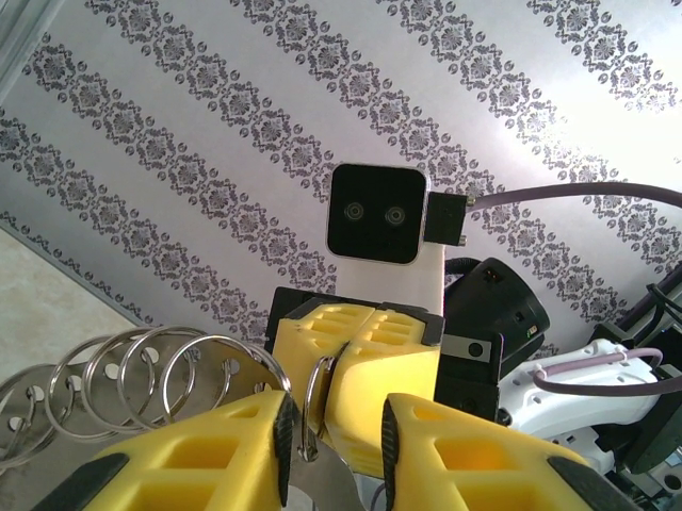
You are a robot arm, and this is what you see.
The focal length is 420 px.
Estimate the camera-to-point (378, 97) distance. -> 61.9cm.
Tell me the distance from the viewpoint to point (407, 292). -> 19.2cm.
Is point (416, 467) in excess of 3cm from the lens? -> Yes.
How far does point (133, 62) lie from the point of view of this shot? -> 60.6cm.
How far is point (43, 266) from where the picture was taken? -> 57.1cm.
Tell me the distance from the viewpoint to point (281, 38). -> 59.9cm.
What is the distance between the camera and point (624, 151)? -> 64.1cm.
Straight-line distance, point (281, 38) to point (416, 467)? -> 64.5cm.
